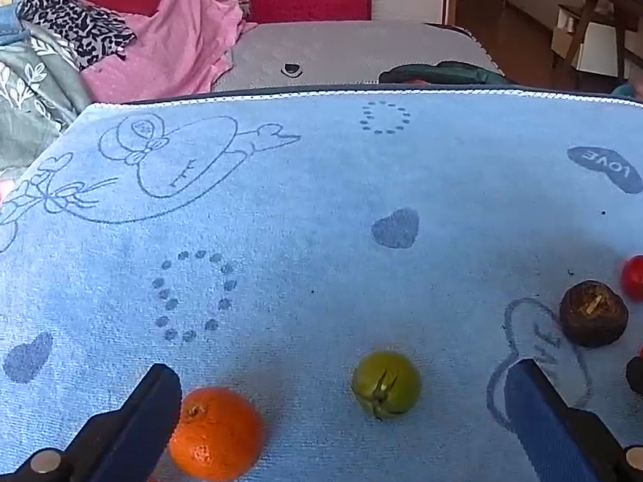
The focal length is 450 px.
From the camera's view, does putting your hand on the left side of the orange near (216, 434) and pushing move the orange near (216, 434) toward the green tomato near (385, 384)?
yes
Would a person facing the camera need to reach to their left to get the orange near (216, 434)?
no
